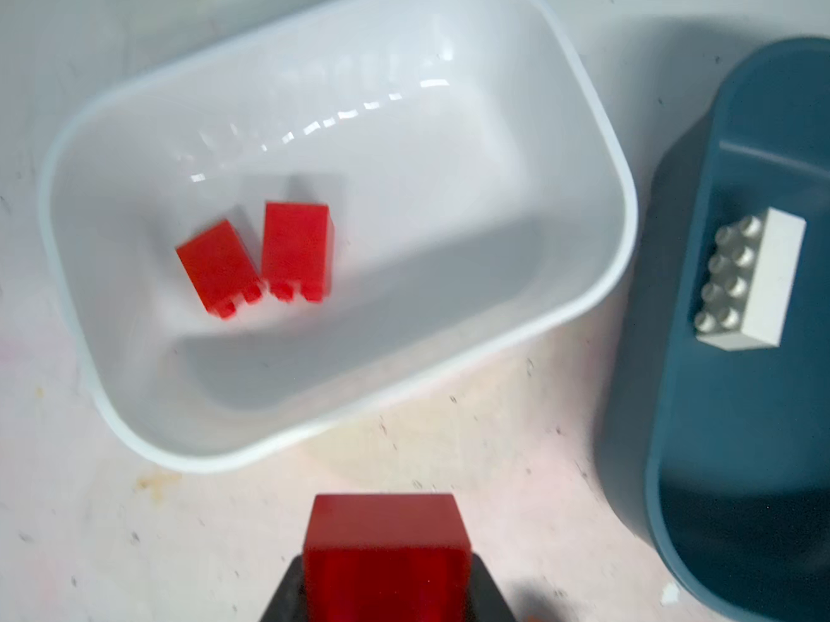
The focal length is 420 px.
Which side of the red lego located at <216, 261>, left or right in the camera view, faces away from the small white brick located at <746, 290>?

left

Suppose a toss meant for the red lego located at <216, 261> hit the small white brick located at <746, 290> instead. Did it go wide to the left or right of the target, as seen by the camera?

right

